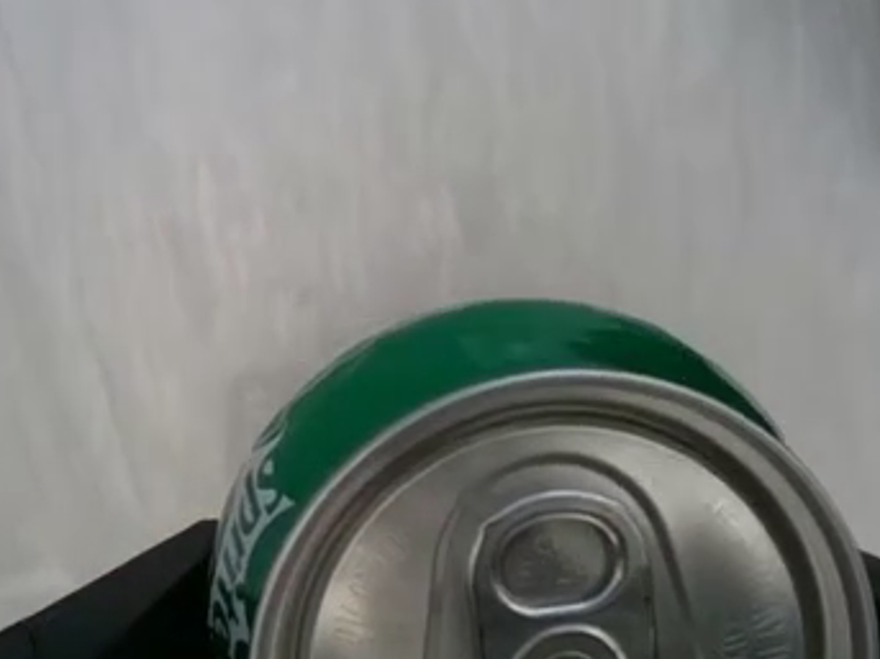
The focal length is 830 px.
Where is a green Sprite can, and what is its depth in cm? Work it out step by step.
Location: (542, 619)
Edges: (211, 585), (865, 585)
Apparent size = 865 - 211 = 654 px
True size ≈ 5.9 cm
Depth = focal length · true size / apparent size = 830 · 5.9 / 654 = 7.5 cm
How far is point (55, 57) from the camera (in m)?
0.190
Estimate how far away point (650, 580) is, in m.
0.070
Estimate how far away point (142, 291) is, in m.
0.195
